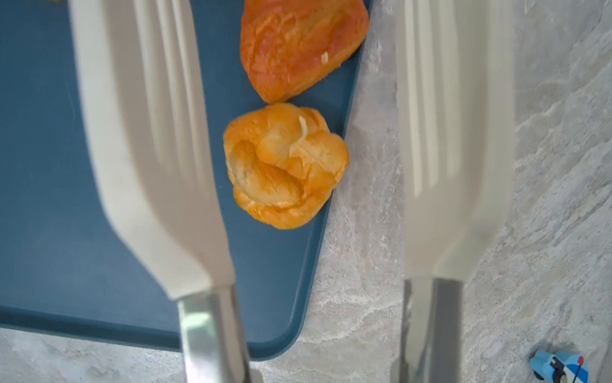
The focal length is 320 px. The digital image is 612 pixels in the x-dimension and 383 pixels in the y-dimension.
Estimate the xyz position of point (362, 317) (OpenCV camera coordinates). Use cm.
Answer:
(5.3, 10.9, 28.0)

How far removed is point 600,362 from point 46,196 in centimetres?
55.4

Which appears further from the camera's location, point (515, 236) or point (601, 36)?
point (601, 36)

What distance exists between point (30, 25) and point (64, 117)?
6.1cm

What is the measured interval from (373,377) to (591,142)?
326 millimetres

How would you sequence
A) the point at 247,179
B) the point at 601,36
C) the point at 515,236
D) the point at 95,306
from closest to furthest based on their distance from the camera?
the point at 247,179
the point at 95,306
the point at 515,236
the point at 601,36

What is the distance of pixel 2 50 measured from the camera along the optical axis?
9.69 inches

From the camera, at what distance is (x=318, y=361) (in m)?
0.27

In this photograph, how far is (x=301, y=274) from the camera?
0.884ft

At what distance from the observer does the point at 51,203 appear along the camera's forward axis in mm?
246

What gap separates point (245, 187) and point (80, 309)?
0.16 m

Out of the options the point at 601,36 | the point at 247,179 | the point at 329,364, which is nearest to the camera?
the point at 247,179

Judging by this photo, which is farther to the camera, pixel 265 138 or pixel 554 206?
pixel 554 206

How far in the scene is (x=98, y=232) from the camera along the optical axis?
0.817 feet

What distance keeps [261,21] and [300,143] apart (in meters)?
0.08

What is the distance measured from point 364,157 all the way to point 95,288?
0.23 metres

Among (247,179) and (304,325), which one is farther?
(304,325)

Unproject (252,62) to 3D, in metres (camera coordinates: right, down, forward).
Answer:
(-0.038, -0.086, 0.245)

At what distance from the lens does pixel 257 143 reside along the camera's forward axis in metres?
0.23

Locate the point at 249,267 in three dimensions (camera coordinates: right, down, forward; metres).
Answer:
(-0.046, 0.060, 0.264)

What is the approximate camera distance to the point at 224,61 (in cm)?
26.6

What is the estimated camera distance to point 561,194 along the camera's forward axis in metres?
0.32

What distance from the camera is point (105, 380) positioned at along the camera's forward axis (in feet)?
0.82
